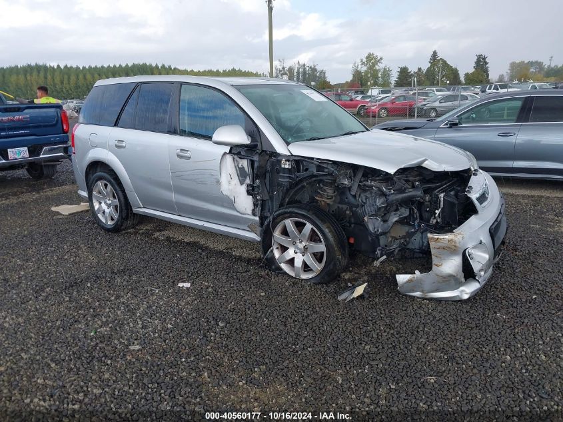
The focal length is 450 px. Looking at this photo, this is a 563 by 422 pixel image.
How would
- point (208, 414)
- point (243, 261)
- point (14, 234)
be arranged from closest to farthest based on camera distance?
1. point (208, 414)
2. point (243, 261)
3. point (14, 234)

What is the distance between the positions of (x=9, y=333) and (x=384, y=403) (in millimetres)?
2654

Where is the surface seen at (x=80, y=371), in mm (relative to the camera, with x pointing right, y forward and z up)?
(-1252, 2781, -999)

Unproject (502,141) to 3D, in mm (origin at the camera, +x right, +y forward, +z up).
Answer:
(3375, 6820, 1067)

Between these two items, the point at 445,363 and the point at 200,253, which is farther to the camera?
the point at 200,253

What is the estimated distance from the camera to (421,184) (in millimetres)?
3693

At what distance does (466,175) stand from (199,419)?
2931 millimetres

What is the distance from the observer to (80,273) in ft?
14.0

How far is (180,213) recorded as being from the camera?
184 inches

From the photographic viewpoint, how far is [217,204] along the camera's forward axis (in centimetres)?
428

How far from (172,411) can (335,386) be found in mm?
932

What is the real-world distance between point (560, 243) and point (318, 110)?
290 centimetres

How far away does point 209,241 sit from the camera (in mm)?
5074

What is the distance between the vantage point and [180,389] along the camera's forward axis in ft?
8.58

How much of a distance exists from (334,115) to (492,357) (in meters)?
2.92

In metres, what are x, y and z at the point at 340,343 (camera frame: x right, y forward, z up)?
(0.40, 3.02, -0.90)

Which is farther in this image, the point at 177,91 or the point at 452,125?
the point at 452,125

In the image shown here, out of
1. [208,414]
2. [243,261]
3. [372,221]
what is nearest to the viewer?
[208,414]

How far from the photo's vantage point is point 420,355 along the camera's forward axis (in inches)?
113

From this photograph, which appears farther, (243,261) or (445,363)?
(243,261)

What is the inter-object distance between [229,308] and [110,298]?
1038 millimetres

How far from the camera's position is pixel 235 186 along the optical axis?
162 inches

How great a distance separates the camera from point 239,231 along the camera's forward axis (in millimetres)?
4234
